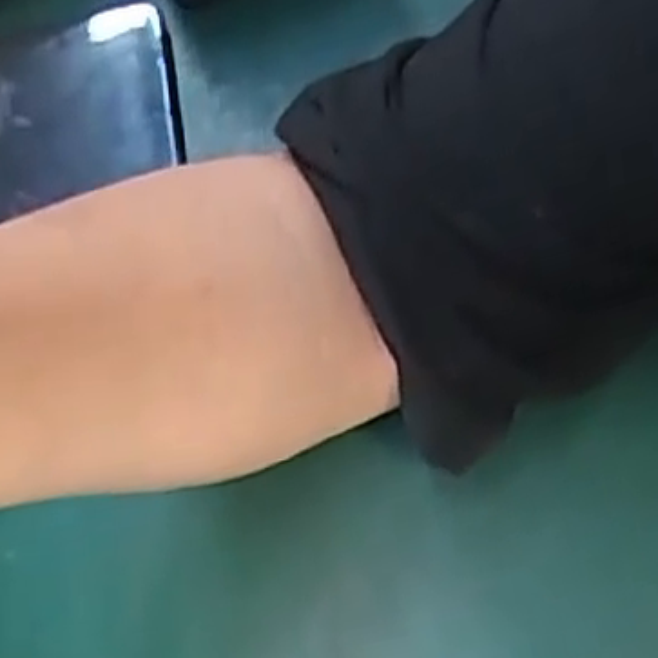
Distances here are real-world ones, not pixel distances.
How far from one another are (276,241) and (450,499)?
0.105 metres

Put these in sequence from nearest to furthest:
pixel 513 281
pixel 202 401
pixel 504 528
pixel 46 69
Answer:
pixel 202 401 → pixel 513 281 → pixel 504 528 → pixel 46 69

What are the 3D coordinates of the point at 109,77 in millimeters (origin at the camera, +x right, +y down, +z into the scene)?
(-80, -92, 444)

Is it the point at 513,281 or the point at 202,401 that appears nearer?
the point at 202,401

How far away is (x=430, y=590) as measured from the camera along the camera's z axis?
0.349 metres

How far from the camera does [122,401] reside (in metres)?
0.248

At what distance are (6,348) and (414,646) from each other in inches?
7.14

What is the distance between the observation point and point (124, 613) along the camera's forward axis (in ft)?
1.122

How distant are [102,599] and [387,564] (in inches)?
3.28

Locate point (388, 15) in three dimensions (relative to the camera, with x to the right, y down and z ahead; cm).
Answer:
(2.4, -12.3, 47.9)

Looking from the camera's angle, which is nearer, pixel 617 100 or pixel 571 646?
pixel 617 100

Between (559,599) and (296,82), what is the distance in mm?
225

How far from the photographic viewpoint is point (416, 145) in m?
0.308

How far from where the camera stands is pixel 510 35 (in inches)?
11.75

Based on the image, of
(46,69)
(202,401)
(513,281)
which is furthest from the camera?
(46,69)

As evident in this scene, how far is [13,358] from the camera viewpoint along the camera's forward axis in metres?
0.213

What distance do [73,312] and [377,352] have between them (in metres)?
0.118

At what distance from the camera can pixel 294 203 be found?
0.319 metres

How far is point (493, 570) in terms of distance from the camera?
0.349 metres

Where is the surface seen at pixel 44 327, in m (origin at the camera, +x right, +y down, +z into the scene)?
(-0.052, 0.000, 0.221)

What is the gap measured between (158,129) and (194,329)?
0.188 meters

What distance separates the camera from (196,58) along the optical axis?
45.2 centimetres

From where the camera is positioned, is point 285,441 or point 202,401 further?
point 285,441
